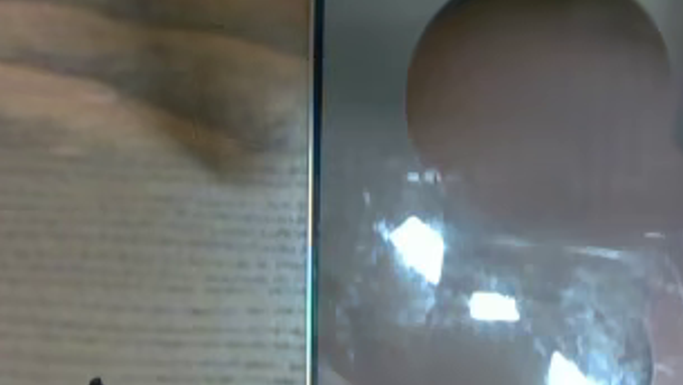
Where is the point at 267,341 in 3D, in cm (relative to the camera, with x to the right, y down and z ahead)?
(-1.4, 3.0, 15.5)

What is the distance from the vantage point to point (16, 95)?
143 mm

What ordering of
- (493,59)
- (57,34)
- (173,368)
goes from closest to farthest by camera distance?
(493,59) → (57,34) → (173,368)

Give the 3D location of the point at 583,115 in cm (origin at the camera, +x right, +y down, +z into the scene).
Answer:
(4.1, -1.3, 11.8)

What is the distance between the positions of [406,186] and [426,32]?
2.7cm

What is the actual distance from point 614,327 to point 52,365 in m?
0.115

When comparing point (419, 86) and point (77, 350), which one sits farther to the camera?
point (77, 350)

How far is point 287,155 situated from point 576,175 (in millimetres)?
53

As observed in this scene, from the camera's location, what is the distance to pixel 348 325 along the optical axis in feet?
0.463

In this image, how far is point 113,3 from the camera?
13.4 centimetres

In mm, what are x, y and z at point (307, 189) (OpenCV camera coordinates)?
(-6, -1, 141)

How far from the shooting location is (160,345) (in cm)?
15.9

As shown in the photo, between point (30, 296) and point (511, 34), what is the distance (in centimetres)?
10.9

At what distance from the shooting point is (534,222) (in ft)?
0.414

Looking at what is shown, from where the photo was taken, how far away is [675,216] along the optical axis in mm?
120

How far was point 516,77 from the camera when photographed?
0.117m

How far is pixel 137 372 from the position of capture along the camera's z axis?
16.2 centimetres

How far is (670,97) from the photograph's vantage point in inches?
4.47

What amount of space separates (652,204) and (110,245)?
103 millimetres

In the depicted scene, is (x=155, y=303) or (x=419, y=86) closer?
(x=419, y=86)

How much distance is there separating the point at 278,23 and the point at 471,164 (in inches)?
1.63

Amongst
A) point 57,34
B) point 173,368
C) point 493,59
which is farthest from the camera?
point 173,368

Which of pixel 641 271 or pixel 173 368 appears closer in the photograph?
pixel 641 271
